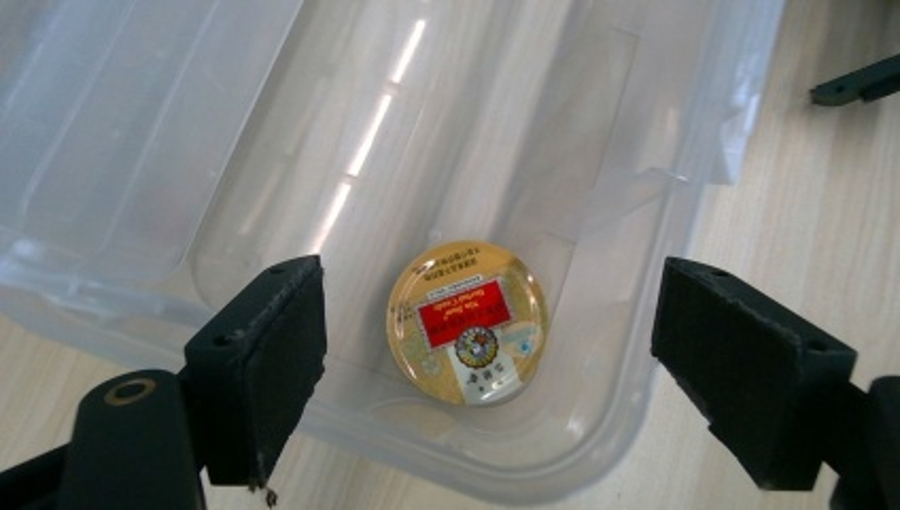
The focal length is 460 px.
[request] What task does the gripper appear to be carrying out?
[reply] The gripper appears to be either reaching for an item in the container or to have just placed it there.
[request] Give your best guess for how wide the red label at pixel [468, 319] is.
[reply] 1.5 cm, roughly.
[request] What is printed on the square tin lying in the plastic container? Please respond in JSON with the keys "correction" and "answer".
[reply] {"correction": "The tin is round, not square.", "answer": "It bears a red panel with lettering, a round emblem and further small text on a gold background."}
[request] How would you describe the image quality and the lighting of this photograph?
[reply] The image is somewhat soft and grainy, with bright reflections of light on the clear plastic.
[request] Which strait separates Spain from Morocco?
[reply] The Strait of Gibraltar
